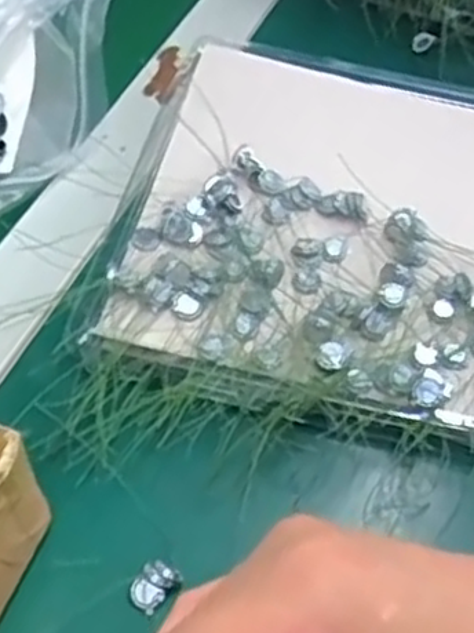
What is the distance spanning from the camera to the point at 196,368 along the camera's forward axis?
14.41 inches

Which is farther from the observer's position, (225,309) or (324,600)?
(225,309)

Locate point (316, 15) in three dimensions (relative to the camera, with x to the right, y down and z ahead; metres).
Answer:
(0.046, -0.171, 0.507)

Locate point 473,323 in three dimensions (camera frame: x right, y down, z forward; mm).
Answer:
(105, 3, 386)

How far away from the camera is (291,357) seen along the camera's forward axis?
0.370 m

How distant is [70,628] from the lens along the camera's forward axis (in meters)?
0.326

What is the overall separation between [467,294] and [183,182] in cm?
14.2

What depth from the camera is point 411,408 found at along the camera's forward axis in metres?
0.360

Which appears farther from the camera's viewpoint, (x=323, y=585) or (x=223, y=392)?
(x=223, y=392)

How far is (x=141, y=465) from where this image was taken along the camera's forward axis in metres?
0.358

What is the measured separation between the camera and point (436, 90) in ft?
1.563

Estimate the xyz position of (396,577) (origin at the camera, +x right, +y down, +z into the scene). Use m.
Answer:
(0.037, 0.060, 0.203)

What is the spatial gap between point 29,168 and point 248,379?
177mm

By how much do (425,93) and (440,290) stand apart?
0.135 m

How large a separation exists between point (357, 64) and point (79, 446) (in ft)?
0.846

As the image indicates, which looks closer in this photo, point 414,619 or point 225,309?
point 414,619

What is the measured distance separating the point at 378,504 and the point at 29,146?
0.258 meters

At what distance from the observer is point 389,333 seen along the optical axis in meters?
0.381

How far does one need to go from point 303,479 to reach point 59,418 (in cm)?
10.2

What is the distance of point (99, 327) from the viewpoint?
0.377 m

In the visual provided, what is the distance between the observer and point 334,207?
419mm
